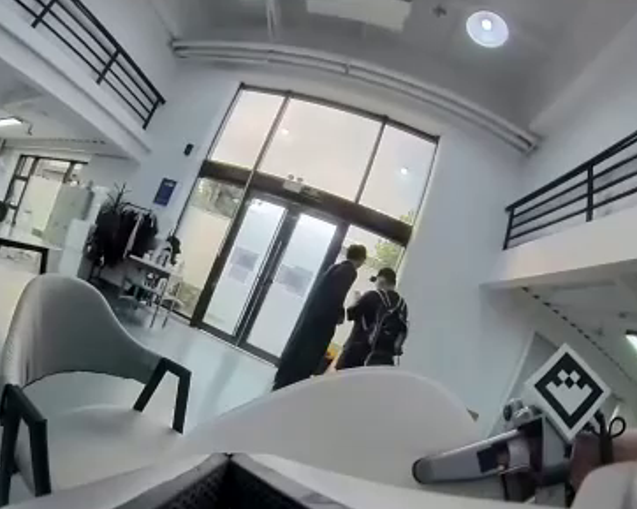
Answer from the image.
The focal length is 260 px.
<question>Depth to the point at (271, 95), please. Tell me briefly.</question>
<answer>Roughly 15.7 feet.</answer>
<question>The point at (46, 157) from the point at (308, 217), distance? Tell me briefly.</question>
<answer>18.2 feet</answer>
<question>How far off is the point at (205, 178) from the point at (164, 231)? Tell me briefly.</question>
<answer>Somewhere around 3.7 feet.</answer>
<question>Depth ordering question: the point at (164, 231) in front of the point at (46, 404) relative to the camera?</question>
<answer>nope</answer>
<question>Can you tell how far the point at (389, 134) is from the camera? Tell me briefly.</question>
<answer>15.5 feet.</answer>
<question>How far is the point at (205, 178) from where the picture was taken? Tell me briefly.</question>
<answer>About 14.0 feet.</answer>
